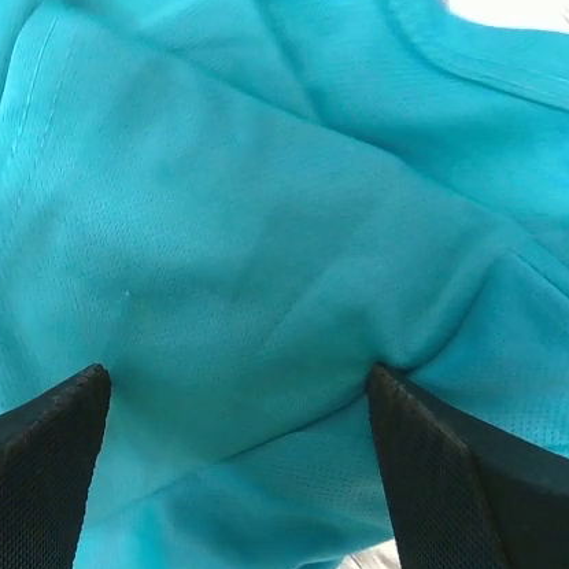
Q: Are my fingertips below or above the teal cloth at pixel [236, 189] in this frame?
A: Below.
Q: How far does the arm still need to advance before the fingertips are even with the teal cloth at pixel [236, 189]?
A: 29mm.
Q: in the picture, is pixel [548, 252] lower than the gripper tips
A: No.
